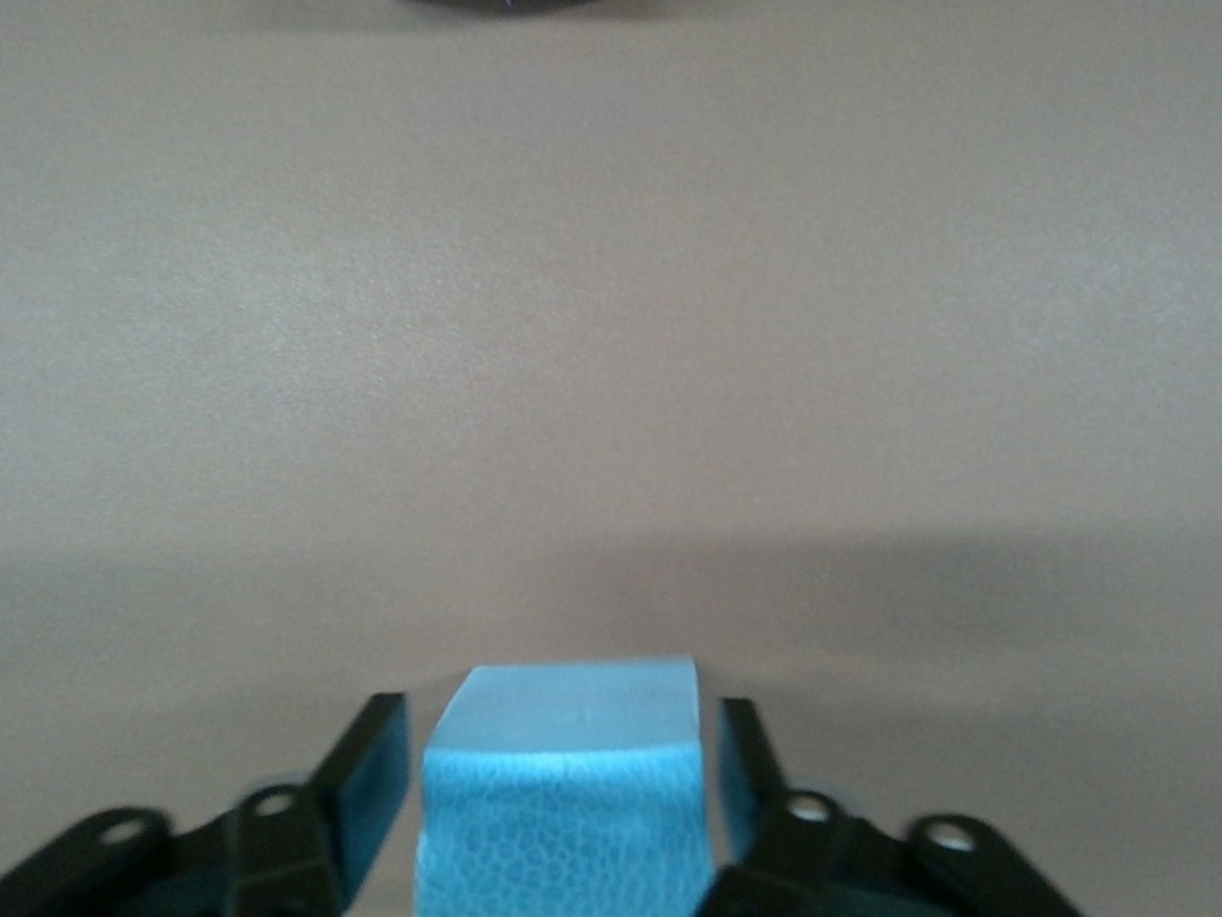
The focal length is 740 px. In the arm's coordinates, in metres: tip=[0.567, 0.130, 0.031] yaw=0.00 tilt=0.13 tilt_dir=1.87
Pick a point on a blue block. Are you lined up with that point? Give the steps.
Blue block: pixel (562, 778)
Going straight down, the gripper lands at: (567, 730)
Gap right in the picture: about 0.002 m
Gap up in the picture: about 0.002 m
Picture right, in the arm's axes = (cos(yaw), sin(yaw)) = (cos(0.00), sin(0.00)) = (1.000, 0.000)
Picture up, in the arm's axes = (-sin(yaw), cos(yaw)) = (0.000, 1.000)
Move = gap right * picture right + gap up * picture up = 0.002 * (1.000, 0.000) + 0.002 * (0.000, 1.000) = (0.002, 0.002) m
New position = tip + move = (0.567, 0.130) + (0.002, 0.002) = (0.569, 0.132) m
Distance to move = sqrt(0.002^2 + 0.002^2) = 0.003 m
Lined up (within 0.02 m)? 0.003 < 0.02, so yes
